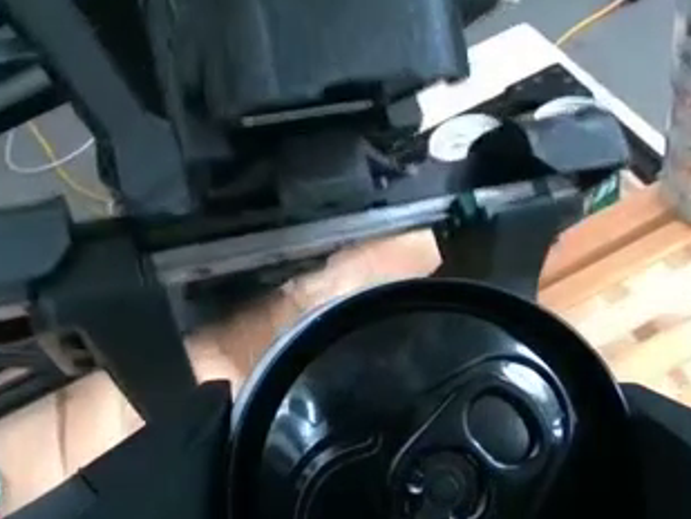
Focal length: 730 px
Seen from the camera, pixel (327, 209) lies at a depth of 19.0 centimeters.
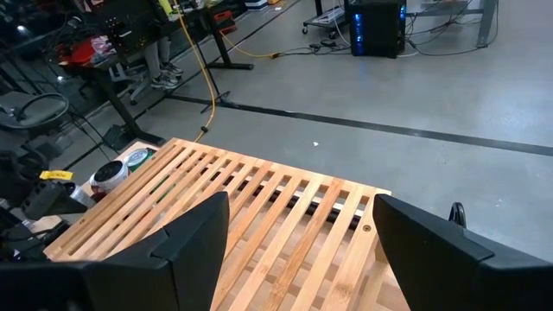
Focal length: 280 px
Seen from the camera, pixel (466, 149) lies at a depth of 164.1 centimeters.
